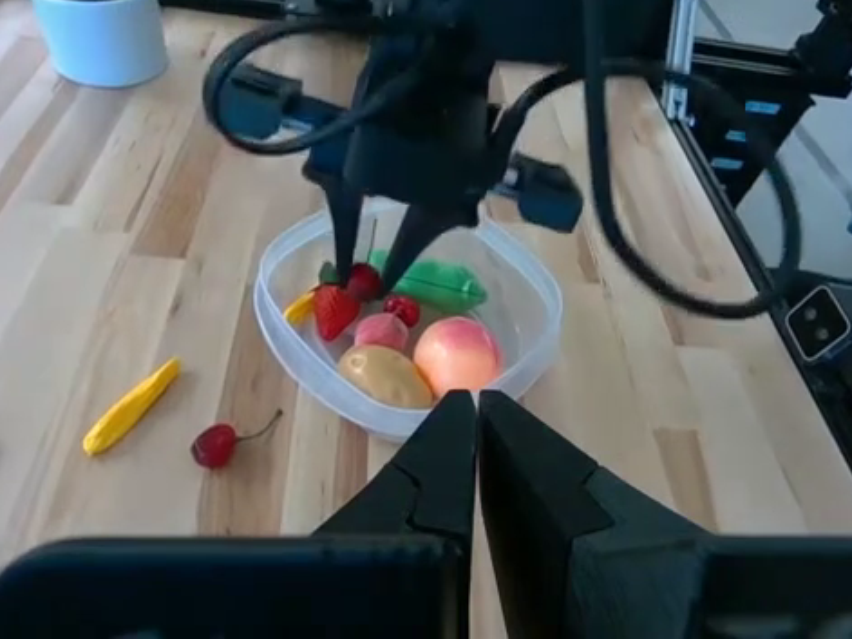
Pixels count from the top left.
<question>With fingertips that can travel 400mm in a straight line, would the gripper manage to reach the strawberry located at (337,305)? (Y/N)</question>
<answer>Y</answer>
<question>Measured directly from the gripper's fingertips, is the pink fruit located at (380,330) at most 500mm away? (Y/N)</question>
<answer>Y</answer>
